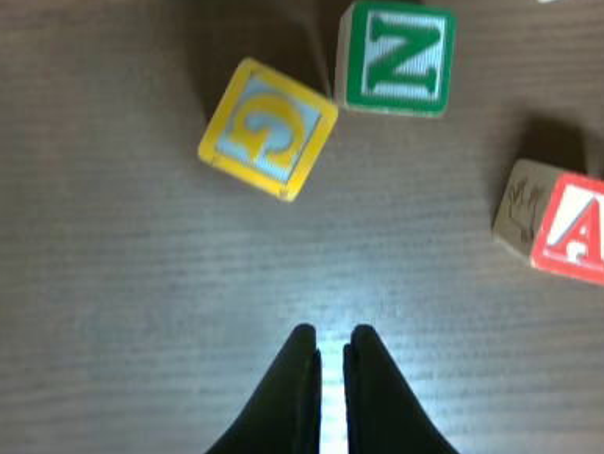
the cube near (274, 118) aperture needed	30 mm
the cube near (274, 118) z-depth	138 mm
